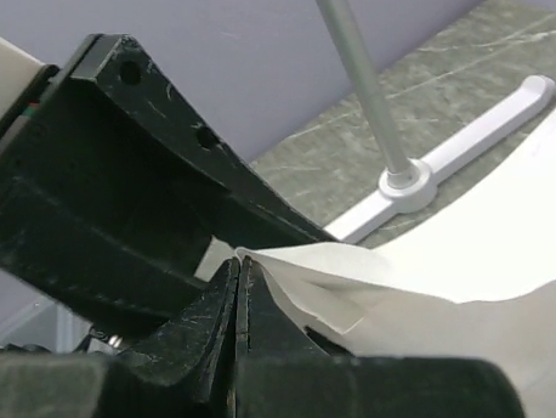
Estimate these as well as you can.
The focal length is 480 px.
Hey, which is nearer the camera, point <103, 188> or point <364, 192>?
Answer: point <103, 188>
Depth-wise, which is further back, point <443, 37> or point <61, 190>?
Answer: point <443, 37>
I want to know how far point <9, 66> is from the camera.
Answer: about 0.130 m
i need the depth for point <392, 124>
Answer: about 0.465 m
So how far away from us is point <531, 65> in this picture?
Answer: about 0.583 m
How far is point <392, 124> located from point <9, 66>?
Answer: about 0.385 m
